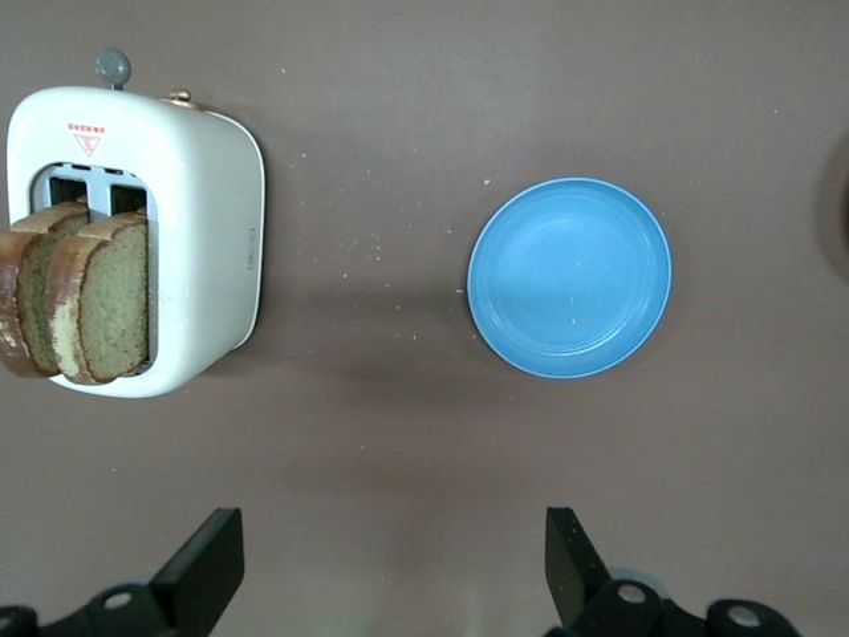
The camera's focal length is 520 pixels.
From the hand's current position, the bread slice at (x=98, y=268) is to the left.
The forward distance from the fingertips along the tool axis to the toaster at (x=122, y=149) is 190 mm.
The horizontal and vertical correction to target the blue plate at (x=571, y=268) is 152 mm to the right and 87 mm up.
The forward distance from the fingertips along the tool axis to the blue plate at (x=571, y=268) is 359 mm.
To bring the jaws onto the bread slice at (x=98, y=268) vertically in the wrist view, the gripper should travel 83 mm up.
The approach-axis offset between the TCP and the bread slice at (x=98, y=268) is 154 mm.
